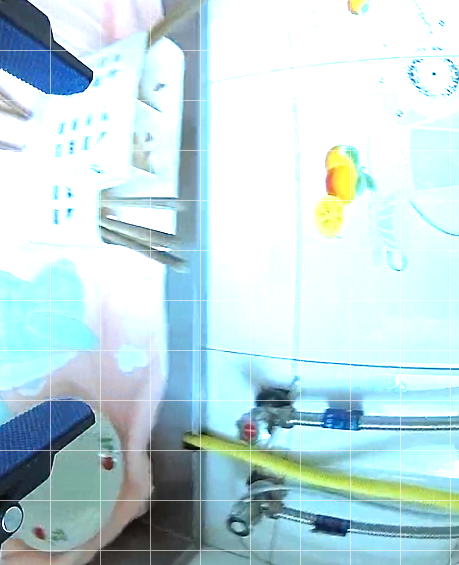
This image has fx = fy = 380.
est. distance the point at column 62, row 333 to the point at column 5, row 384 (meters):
0.092
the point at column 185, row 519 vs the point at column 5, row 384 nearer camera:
point at column 5, row 384
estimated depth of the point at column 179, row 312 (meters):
0.436
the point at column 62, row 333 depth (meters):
0.390
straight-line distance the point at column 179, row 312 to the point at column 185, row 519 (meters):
0.305
